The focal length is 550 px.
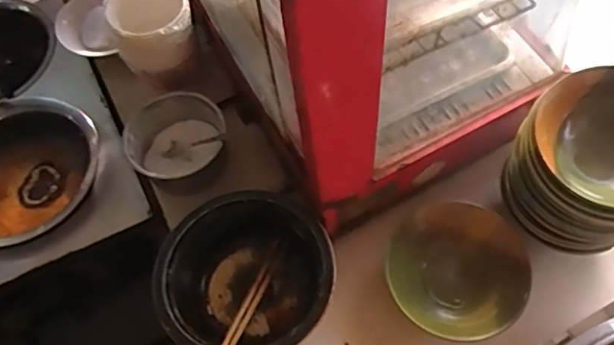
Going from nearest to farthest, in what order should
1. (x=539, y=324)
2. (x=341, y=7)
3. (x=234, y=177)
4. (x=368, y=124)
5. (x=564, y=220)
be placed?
1. (x=341, y=7)
2. (x=368, y=124)
3. (x=564, y=220)
4. (x=539, y=324)
5. (x=234, y=177)

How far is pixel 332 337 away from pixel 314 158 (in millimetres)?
303

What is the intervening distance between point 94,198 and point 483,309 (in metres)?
0.641

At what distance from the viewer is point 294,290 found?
0.829 metres

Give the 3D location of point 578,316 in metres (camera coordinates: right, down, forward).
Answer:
(0.395, 0.208, 0.768)

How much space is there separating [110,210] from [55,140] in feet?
0.702

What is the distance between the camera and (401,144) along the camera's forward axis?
2.484 ft

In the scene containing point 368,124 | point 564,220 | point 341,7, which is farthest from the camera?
point 564,220

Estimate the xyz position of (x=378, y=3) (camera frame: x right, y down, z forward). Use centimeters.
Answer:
(6.0, -13.8, 44.6)

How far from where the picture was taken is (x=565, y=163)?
0.665m

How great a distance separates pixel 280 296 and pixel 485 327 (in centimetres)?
30.0

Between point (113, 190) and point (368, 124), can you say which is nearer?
point (368, 124)

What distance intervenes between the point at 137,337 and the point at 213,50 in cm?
80.5

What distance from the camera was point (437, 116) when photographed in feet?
2.534

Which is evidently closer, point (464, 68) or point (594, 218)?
point (594, 218)

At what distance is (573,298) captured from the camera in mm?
775

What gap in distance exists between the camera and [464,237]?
2.494 ft

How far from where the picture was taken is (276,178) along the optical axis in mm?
919

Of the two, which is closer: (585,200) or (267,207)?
(585,200)

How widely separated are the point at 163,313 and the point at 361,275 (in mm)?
283

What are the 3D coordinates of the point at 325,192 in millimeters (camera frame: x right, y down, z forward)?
(27, 26, 702)

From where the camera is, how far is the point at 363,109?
57.2 centimetres

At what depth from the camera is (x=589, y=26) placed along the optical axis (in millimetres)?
2009
